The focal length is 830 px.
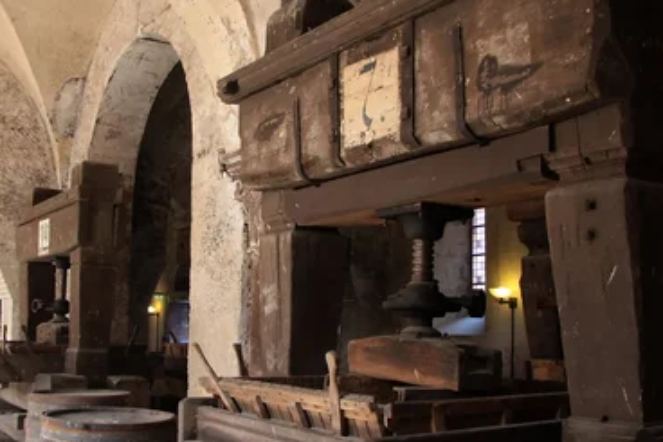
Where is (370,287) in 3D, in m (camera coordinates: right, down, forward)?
(0.45, 0.78, 9.71)

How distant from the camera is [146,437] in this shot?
5064 mm

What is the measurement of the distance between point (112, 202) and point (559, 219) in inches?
238

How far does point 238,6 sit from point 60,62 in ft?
19.3

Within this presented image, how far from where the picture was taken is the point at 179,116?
12.2 m

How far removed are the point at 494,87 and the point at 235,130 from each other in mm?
3438

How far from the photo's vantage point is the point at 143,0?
905 centimetres

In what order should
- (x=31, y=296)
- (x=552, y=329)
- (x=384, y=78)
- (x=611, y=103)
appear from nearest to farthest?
(x=611, y=103), (x=384, y=78), (x=552, y=329), (x=31, y=296)

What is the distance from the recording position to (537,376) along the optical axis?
585 cm

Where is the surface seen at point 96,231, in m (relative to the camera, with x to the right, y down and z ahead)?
(-2.31, 0.11, 7.99)

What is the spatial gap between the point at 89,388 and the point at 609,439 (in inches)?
233

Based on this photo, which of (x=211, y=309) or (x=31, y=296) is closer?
(x=211, y=309)

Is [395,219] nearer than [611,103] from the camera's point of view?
No

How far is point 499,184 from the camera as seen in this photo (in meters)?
3.10

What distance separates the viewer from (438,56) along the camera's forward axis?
321 cm

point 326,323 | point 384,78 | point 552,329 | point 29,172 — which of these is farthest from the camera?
point 29,172

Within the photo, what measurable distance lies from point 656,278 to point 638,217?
0.20m

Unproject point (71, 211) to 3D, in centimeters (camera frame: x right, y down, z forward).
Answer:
(-262, -9, 817)

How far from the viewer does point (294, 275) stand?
423 cm

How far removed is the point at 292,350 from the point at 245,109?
4.27 feet

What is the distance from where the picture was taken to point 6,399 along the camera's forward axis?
8.01 meters

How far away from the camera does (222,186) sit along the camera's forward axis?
22.3 feet

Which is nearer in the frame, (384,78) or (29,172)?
(384,78)
